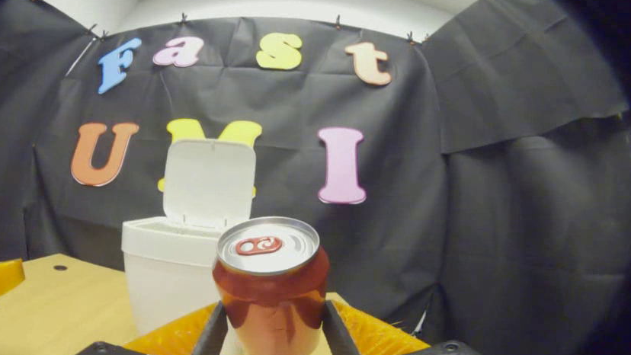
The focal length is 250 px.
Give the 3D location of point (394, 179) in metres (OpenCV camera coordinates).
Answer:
(0.295, 0.004, 0.881)

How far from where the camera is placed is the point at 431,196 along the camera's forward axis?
0.86m

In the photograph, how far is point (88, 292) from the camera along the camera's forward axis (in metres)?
0.38

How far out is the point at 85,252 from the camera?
0.59 metres

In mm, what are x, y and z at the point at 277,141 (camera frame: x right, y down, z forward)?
(-129, -145, 845)

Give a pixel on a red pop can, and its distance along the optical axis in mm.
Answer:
[270, 292], 93 mm

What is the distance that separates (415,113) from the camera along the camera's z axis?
0.92m

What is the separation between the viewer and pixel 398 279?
81.6cm

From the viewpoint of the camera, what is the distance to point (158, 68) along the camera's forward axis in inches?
31.85

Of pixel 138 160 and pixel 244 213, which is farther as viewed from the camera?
pixel 138 160

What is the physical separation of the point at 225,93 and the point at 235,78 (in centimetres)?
8.9

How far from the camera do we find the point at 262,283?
0.305 feet

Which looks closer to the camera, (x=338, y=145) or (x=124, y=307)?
(x=124, y=307)

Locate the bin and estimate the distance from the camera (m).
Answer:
(165,273), 0.263 m

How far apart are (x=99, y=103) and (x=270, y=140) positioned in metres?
0.83

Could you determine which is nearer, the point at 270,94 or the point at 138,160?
the point at 138,160

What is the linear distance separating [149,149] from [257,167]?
418 mm

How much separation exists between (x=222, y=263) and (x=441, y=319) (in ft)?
3.38

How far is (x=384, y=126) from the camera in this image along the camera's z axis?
885 millimetres
